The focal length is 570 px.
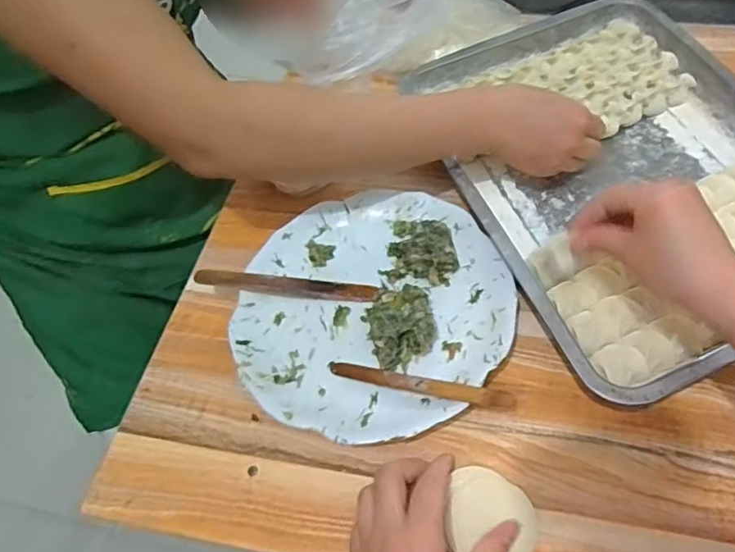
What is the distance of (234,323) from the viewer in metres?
0.462

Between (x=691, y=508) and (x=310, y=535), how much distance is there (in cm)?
25.6

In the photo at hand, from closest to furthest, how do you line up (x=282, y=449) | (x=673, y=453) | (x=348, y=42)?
(x=673, y=453), (x=282, y=449), (x=348, y=42)

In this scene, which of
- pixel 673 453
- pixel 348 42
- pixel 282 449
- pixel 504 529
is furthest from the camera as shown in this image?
pixel 348 42

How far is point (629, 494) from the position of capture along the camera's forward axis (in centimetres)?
36.6

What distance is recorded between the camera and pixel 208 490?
42.0 centimetres

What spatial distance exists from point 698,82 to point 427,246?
328 mm

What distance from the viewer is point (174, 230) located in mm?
638

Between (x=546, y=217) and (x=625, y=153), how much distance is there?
11.1 cm

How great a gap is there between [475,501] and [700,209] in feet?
0.771

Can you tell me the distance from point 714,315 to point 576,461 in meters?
0.142

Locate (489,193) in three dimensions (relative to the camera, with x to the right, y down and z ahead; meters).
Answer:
(0.114, -0.076, 0.514)

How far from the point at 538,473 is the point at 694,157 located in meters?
0.333

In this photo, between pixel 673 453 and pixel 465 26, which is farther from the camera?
pixel 465 26

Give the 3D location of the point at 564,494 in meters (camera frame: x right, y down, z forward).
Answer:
(0.135, 0.149, 0.374)

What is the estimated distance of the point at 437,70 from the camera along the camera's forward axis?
576 millimetres

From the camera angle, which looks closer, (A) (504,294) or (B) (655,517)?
(B) (655,517)

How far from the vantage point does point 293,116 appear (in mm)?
397

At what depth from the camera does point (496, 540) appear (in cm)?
33.3

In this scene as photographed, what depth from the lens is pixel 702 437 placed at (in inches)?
14.76

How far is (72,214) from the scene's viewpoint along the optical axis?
606 millimetres

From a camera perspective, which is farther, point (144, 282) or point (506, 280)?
point (144, 282)

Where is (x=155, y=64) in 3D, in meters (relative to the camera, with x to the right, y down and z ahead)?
(-0.134, -0.136, 0.383)
